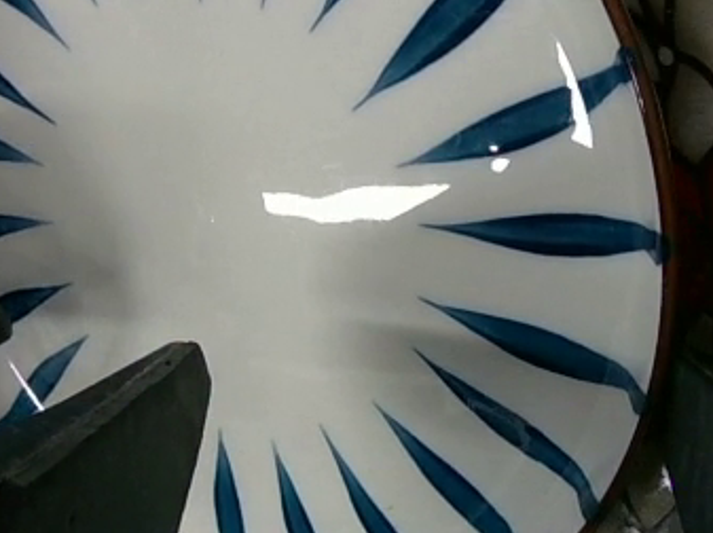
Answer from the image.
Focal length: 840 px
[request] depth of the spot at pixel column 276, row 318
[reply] 7.3 inches.
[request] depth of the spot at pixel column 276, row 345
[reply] 7.4 inches.
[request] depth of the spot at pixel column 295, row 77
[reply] 6.5 inches.
